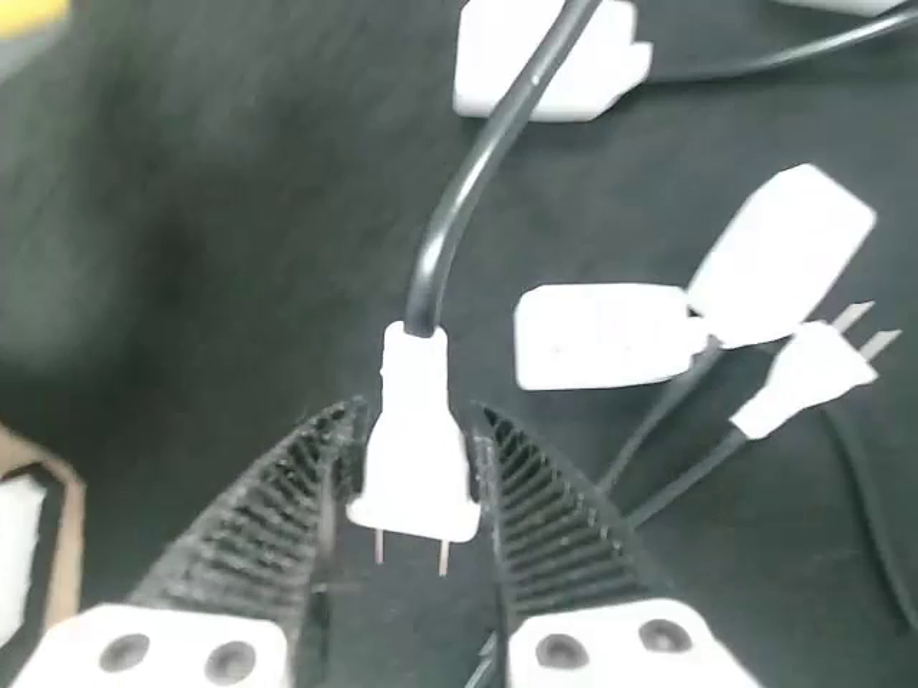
If the socket at (603, 337) is dragged toward the plug at (413, 466), which side of the socket at (603, 337) trails, left or right?
Answer:
right
If you cropped inward from the right edge of this photo, which would be cut off first, the socket at (603, 337) or the plug at (413, 466)?
Answer:
the socket
